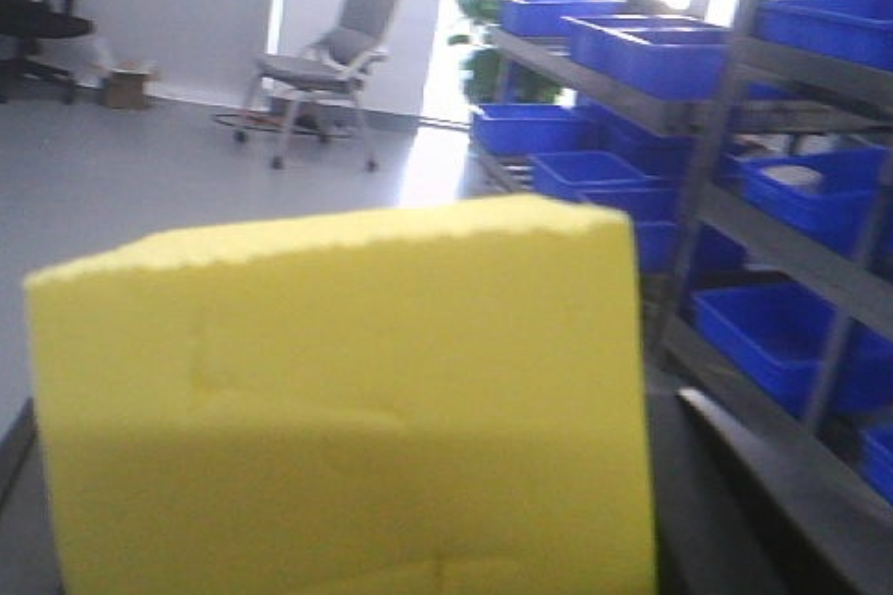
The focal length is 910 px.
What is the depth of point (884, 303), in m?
1.892
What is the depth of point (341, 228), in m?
0.076
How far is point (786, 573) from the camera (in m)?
0.080
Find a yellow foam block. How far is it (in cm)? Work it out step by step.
Location: (337, 425)
Opposite edges: (46, 474), (646, 434)
Span in pixels = sqrt((646 - 46)^2 + (474 - 434)^2) = 601 px
Actual span: about 5.1 cm
Distance = focal length * actual span / span in pixels = 910 * 5.1 / 601 = 7.7 cm
